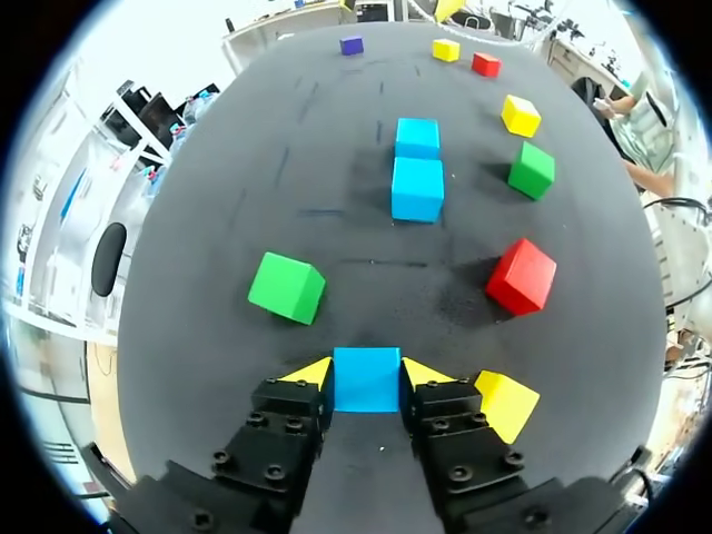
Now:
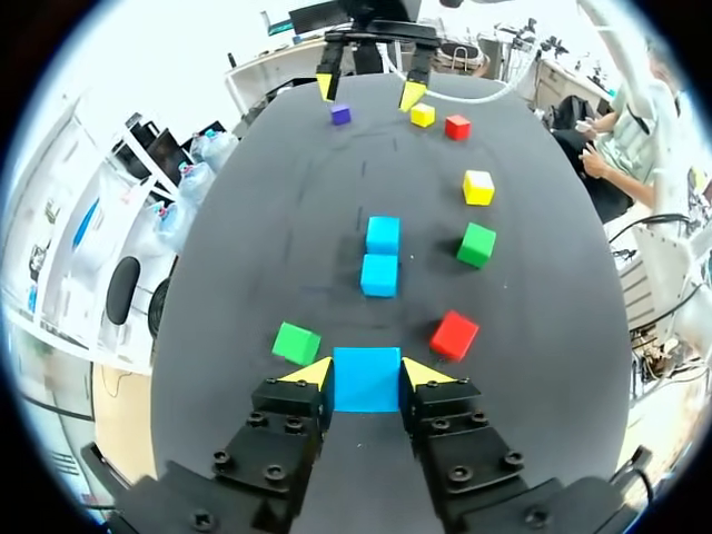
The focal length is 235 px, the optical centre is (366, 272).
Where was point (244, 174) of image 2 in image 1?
[236, 103]
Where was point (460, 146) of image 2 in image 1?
[490, 80]
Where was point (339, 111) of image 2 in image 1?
[351, 40]
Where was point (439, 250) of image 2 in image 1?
[487, 172]
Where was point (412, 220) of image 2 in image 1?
[447, 138]
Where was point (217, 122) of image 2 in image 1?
[212, 85]
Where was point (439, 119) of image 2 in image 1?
[464, 58]
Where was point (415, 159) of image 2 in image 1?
[443, 84]
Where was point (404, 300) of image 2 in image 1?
[448, 229]
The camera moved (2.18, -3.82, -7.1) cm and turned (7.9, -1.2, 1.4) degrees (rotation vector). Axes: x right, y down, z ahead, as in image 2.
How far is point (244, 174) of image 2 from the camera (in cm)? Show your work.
Match in image 1: (236, 103)
Lens distortion: too large to triangulate
Depth by eye ≈ 35.3 cm
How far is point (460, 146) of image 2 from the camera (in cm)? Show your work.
Match in image 1: (490, 80)
Lens distortion: too large to triangulate
Depth by eye ≈ 30.8 cm
